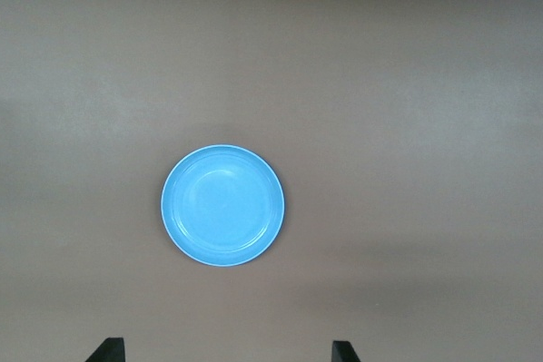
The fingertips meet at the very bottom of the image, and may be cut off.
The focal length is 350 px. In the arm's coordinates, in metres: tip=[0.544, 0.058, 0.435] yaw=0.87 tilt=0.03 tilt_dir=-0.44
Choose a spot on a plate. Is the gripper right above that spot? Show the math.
Plate: at (223, 206)
Spot straight below the gripper: (243, 218)
Error right in the picture ≈ -0.032 m
Error up in the picture ≈ 0.021 m
Picture right, in the arm's axes = (cos(yaw), sin(yaw)) = (cos(0.87), sin(0.87)) = (0.645, 0.764)
Picture up, in the arm's axes = (-sin(yaw), cos(yaw)) = (-0.764, 0.645)
Move = error right · picture right + error up · picture up = -0.032 · (0.645, 0.764) + 0.021 · (-0.764, 0.645) = (-0.037, -0.011) m
Goal = tip + move = (0.544, 0.058) + (-0.037, -0.011) = (0.507, 0.047) m
Distance to move = √((-0.037)² + (-0.011)²) = 0.039 m
Lined up (within 0.02 m)? 0.039 ≥ 0.02, so no
